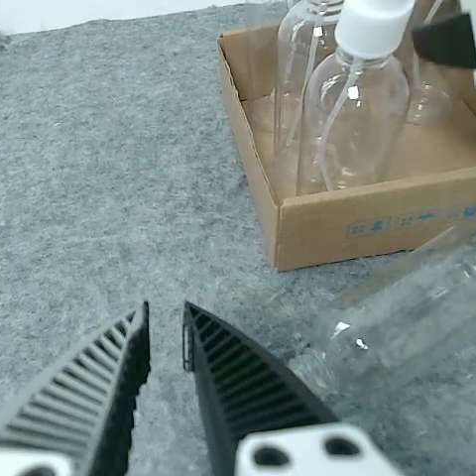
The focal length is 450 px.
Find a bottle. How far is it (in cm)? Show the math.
Pixel: (356, 94)
Opposite edges: (306, 93), (408, 101)
Size in the image = sqrt((408 - 306)**2 + (101 - 93)**2) = 102 px
True size ~ 4.5 cm
Depth = focal length * true size / size in the image = 450 * 4.5 / 102 = 19.9 cm
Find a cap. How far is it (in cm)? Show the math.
Pixel: (372, 25)
Opposite edges: (336, 29), (404, 29)
Size in the image = 404 - 336 = 68 px
True size ~ 2.5 cm
Depth = focal length * true size / size in the image = 450 * 2.5 / 68 = 16.5 cm
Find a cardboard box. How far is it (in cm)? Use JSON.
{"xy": [451, 174], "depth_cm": 19.7}
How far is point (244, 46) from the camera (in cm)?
29.5
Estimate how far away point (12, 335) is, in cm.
24.0
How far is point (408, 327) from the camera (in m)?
0.187
